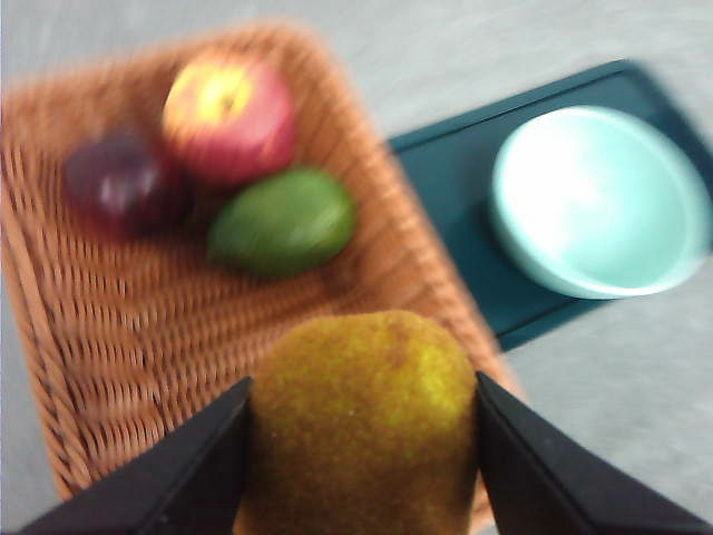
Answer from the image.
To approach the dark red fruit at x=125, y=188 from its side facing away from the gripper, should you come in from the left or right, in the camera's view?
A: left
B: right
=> A
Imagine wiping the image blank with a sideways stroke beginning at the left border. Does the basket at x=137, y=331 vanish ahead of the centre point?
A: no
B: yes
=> B
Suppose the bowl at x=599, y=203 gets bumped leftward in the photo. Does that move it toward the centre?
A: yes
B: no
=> A
